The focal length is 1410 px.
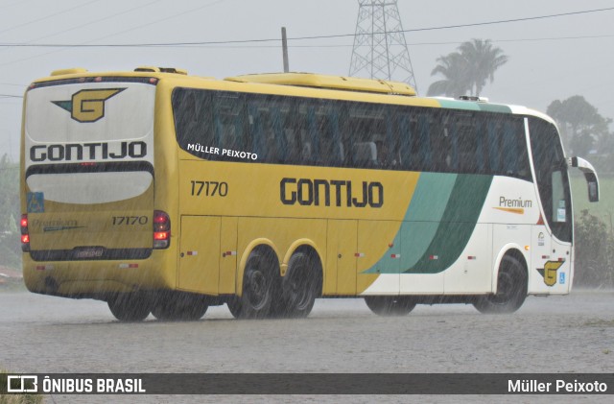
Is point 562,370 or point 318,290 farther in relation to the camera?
point 318,290

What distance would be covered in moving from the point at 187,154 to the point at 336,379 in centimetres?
837

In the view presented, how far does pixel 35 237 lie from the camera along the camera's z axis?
68.1 feet

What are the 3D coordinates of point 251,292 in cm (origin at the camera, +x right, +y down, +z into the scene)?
(-84, 137, 2141)

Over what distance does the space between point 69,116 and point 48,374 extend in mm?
8487

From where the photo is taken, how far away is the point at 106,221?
20.2 m

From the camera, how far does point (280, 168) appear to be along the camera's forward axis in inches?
860

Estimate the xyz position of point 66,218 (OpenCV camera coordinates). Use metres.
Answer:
(-3.50, 0.24, 20.45)

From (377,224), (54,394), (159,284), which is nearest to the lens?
(54,394)

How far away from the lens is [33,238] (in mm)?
20781

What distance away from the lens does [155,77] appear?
2014 cm

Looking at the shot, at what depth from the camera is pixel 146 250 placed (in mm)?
19938

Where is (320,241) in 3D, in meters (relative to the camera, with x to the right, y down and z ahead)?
(0.22, 0.63, 22.56)

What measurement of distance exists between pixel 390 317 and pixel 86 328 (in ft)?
20.5

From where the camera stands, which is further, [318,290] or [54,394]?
[318,290]

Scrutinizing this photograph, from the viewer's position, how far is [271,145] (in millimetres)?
21688

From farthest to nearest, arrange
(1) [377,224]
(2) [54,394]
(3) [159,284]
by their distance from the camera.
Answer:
(1) [377,224] > (3) [159,284] > (2) [54,394]

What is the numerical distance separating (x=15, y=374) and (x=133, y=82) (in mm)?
9782

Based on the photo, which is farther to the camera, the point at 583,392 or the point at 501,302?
the point at 501,302

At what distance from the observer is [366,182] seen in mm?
23219

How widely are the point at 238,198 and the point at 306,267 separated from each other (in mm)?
1983

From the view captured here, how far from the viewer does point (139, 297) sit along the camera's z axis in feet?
73.2

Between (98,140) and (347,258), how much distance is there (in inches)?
194
